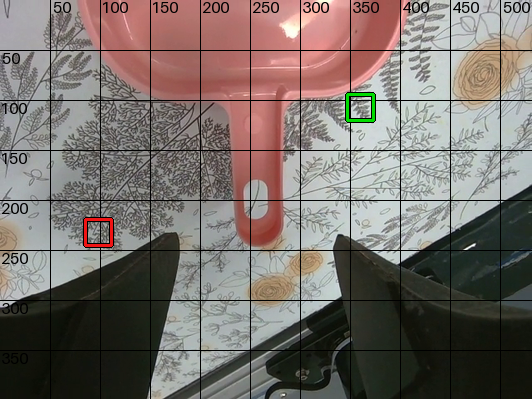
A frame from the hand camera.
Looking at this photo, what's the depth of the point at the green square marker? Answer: About 19.6 cm.
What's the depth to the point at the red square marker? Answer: About 22.1 cm.
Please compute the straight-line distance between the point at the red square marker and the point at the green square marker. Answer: About 19.0 cm.
